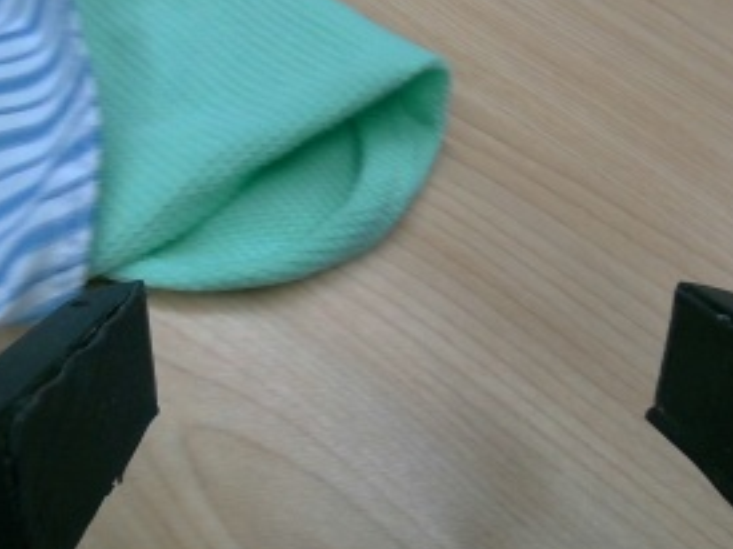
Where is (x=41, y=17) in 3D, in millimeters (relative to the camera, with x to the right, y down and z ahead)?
(-92, -73, 161)

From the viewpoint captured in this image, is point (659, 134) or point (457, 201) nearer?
point (457, 201)

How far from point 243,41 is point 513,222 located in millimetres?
91

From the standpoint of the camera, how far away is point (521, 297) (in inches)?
5.99

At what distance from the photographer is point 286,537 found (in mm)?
120

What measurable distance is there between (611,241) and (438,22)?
0.096m

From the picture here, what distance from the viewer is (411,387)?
13.8cm

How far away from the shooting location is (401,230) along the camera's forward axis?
15.8 cm

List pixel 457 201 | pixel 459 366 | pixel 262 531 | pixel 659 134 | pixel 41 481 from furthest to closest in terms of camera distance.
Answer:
pixel 659 134 > pixel 457 201 > pixel 459 366 > pixel 262 531 > pixel 41 481

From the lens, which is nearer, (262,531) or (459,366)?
(262,531)

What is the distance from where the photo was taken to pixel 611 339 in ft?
0.489

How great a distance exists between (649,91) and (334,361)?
0.463 feet

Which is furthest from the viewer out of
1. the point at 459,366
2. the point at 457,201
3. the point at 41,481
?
the point at 457,201

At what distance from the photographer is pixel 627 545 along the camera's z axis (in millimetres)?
127

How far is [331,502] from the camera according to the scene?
124mm

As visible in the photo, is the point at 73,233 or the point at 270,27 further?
the point at 270,27

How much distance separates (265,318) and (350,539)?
5.4 centimetres

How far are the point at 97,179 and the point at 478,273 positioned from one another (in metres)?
0.100

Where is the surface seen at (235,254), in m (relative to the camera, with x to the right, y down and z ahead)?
(-0.033, -0.005, 0.145)

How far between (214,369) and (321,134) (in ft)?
0.232

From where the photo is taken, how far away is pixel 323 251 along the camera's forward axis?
14.7cm

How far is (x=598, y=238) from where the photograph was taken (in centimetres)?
16.3

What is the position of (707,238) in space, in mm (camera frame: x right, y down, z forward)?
(98, -10, 167)
